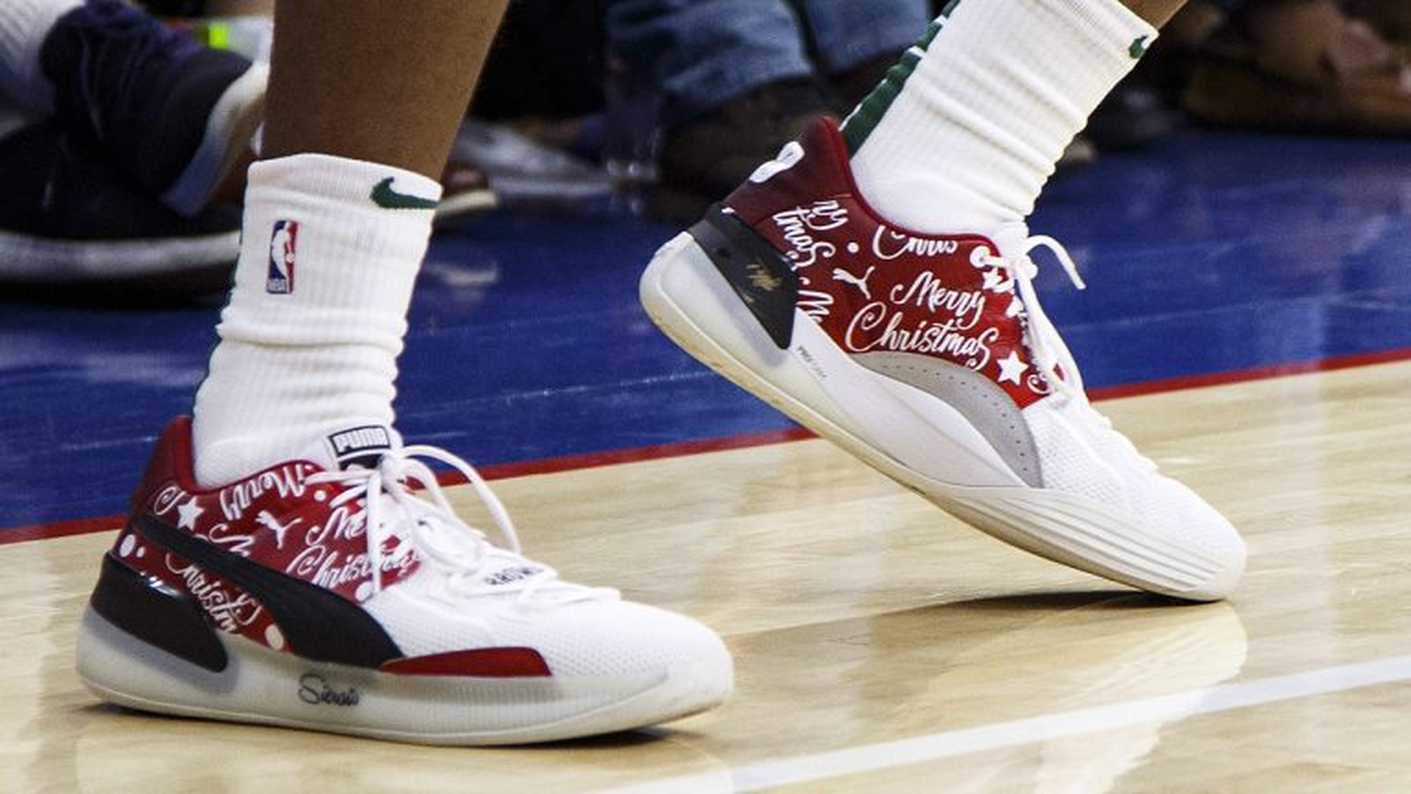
1. For this image, determine the depth of the white crew sock located at (313, 309). [m]
The camera is 1.69 m from the white crew sock located at (313, 309).
2. Tell me by how much the black heel panel located at (752, 271) is farther from the camera than the white and red sneaker located at (370, 612). [m]
by 0.25 m
3. please estimate depth for the red shoe upper located at (886, 269)
[m]
I'd estimate 1.88 m.
4. Please report the distance between the lens and the white rubber sole located at (386, 691). [m]
It's roughly 1.65 m from the lens.
5. The surface at (287, 671) — depth, in m?
Around 1.67 m.
6. What is the depth value of the surface at (1141, 635), in m?
I'd say 1.79 m.
7. Checking: how far is the surface at (272, 210) from my camera right now, in m?
1.70 m, roughly.
8. Can you tell how far the surface at (1266, 675) is from the camera, in m?
Its depth is about 1.69 m.
